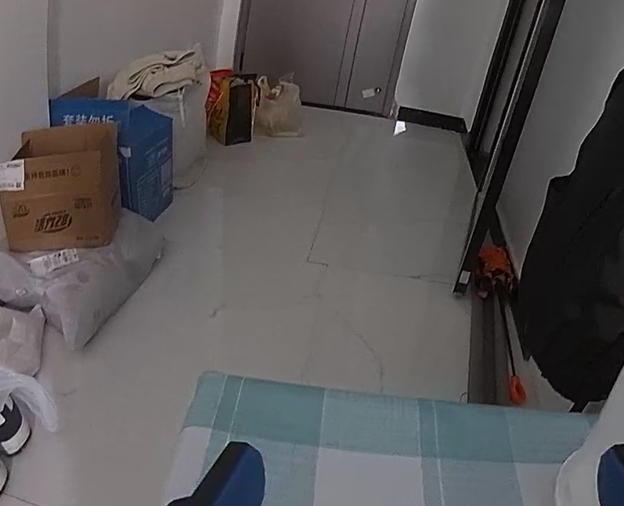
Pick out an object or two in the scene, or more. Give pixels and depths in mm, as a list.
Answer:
- cardboard box [58,196]: 919 mm

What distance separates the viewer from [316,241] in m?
1.324

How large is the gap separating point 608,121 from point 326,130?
65.65 inches

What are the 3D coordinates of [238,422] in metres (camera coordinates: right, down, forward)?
(-0.053, 0.112, 0.312)

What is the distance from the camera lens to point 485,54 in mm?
2128

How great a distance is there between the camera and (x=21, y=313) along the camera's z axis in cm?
89.2

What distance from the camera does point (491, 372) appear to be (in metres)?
0.913

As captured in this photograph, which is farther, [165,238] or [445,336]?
[165,238]

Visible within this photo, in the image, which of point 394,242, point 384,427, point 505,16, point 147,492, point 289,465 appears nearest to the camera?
point 289,465

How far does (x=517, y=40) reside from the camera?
174.9 cm

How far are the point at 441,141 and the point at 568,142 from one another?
1.246 m

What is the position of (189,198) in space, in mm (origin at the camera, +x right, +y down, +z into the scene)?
(-386, -175, 1468)

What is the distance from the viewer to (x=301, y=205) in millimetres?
1489

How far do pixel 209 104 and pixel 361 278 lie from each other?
3.476 feet

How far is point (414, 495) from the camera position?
0.273 meters

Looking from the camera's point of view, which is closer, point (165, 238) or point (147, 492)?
point (147, 492)

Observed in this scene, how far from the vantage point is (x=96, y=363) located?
88.6cm

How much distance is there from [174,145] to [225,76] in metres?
0.559
